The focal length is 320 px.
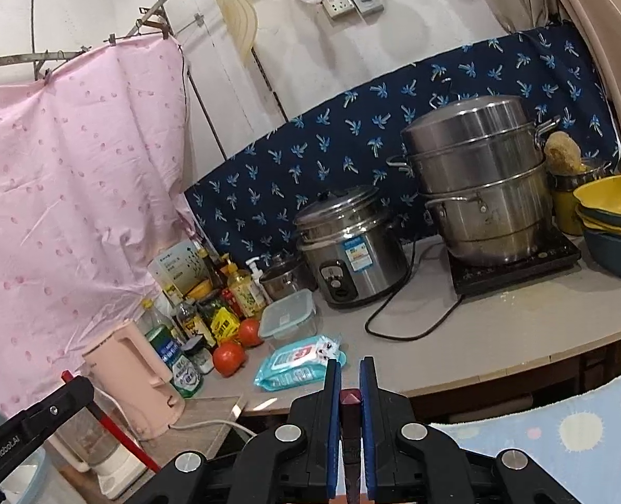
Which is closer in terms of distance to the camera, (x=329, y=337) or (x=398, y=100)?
(x=329, y=337)

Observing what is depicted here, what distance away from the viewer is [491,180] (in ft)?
1.630

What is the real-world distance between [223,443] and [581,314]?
26.85 inches

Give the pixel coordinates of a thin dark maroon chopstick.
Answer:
(351, 502)

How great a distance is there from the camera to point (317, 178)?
99.7cm

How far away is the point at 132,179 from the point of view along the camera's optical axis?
0.936 m

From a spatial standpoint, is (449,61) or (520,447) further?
(449,61)

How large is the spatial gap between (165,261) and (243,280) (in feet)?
0.994

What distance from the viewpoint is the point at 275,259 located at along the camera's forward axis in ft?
3.477

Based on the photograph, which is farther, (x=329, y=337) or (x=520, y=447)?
(x=329, y=337)

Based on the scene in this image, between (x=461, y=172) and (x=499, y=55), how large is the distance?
20.42 inches

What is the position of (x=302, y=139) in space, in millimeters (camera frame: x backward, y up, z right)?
(-957, 348, -31)

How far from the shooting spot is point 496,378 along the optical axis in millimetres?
392

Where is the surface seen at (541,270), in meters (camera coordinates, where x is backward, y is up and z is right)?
(-0.509, -0.023, 0.442)

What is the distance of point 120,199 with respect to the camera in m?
0.913

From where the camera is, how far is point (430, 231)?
999 millimetres

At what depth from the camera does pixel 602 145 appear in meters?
0.559

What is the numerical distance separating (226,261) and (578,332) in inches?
36.75
